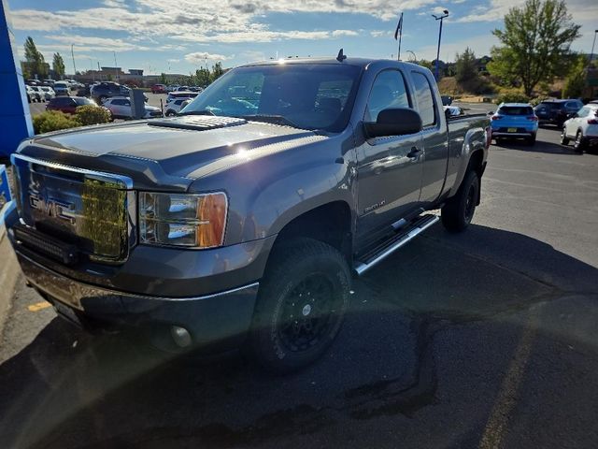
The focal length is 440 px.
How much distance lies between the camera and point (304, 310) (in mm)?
2793

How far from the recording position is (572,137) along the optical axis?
53.3 feet

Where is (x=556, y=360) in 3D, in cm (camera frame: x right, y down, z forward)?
(182, 96, 309)

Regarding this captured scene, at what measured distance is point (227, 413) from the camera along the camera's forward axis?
8.19ft

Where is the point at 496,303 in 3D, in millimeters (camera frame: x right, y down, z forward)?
(1777, 710, 3932)

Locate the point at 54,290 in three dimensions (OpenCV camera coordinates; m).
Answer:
(-1.35, 0.36, 2.42)

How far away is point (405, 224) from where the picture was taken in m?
4.46

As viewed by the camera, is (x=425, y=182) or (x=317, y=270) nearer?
(x=317, y=270)

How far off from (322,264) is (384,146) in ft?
3.84

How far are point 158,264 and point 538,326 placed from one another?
307 centimetres

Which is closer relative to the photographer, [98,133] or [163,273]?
[163,273]

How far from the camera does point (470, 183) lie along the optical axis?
18.8 ft

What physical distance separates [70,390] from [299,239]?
1669 mm

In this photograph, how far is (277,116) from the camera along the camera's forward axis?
10.7 ft

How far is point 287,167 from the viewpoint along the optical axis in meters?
2.44

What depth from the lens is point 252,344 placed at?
2473 mm

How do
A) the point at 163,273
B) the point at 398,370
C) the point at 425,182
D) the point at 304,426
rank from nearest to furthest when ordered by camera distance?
the point at 163,273, the point at 304,426, the point at 398,370, the point at 425,182

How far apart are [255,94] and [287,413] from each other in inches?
97.9

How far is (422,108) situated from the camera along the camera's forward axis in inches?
170

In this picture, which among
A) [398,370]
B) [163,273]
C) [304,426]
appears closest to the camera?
[163,273]

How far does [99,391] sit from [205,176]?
1.57m

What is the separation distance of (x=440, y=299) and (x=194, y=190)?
9.08 ft

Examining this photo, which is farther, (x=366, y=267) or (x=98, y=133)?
(x=366, y=267)
